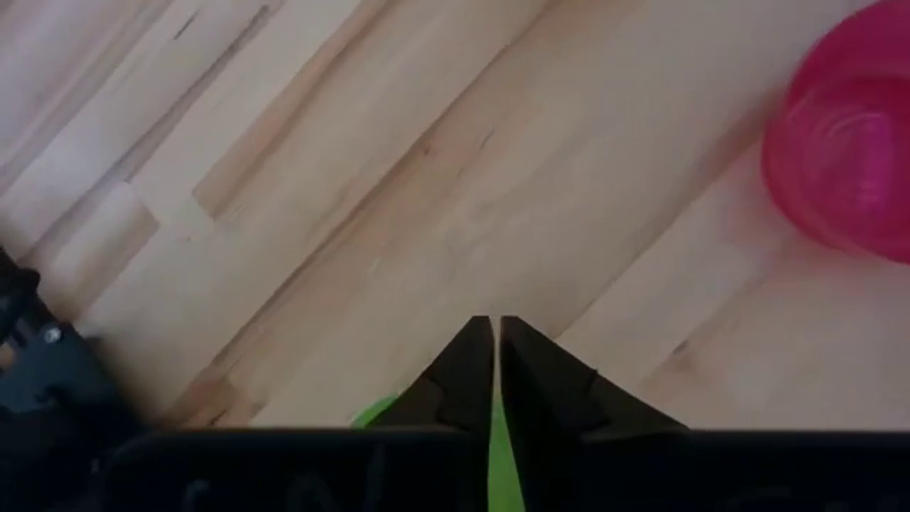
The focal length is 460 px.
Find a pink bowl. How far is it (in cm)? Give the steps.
Position in the image: (835, 158)
Opposite edges: (836, 29), (836, 246)
Size in the image = 246 − 29 = 217 px
Actual size ≈ 11.3 cm
Distance = focal length × actual size ÷ size in the image = 460 × 11.3 ÷ 217 = 24.0 cm
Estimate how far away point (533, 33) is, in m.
0.271
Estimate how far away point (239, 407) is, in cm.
29.1
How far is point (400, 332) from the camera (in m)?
0.276
